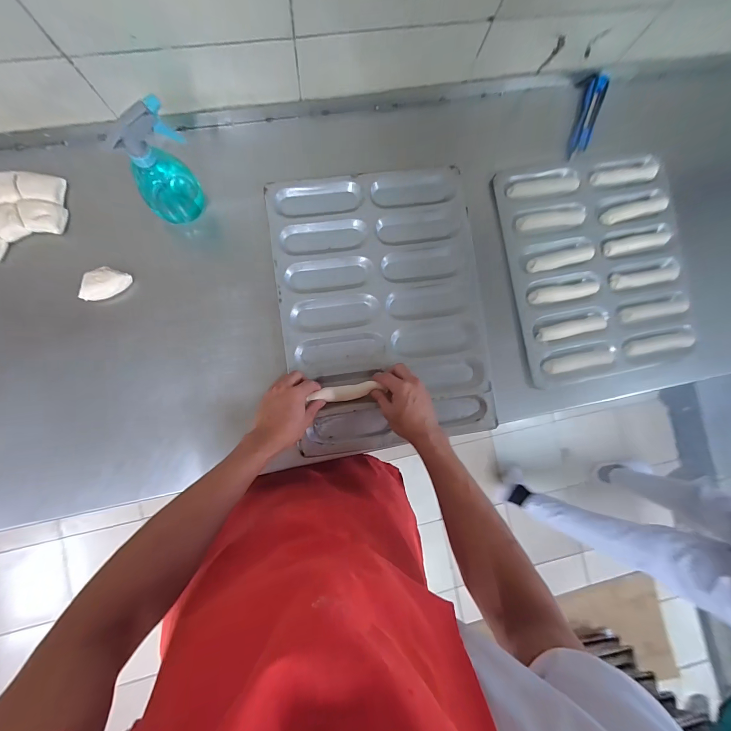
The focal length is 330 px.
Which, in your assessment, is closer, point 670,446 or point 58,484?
point 58,484

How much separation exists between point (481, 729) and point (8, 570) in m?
1.723

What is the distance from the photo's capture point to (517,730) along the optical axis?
0.182 meters

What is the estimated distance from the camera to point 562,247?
0.607 m

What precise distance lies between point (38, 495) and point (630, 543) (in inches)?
57.54

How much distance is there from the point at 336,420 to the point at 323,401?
1.99 inches

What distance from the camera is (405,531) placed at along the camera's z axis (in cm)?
49.6

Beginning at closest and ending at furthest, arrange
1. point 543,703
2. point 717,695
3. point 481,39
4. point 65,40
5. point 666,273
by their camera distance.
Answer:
point 543,703
point 65,40
point 481,39
point 666,273
point 717,695

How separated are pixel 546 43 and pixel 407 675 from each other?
2.783 ft

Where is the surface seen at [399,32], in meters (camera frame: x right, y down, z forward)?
(0.053, -0.521, 0.513)

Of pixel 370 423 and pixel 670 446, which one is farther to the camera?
pixel 670 446

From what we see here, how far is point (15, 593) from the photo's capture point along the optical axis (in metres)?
1.177

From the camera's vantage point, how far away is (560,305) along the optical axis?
1.993 ft

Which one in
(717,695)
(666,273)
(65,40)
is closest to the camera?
(65,40)

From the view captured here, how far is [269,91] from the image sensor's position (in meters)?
0.540

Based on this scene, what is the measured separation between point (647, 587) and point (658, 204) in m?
1.548

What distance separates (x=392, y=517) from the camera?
1.658 ft

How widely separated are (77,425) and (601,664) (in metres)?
0.718

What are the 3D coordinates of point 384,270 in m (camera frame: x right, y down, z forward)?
(0.034, -0.166, 0.574)

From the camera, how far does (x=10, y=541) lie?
113.8cm

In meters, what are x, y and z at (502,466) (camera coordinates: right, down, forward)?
(0.585, 0.434, 1.404)

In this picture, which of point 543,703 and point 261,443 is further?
point 261,443

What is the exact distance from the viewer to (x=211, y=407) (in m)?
0.549
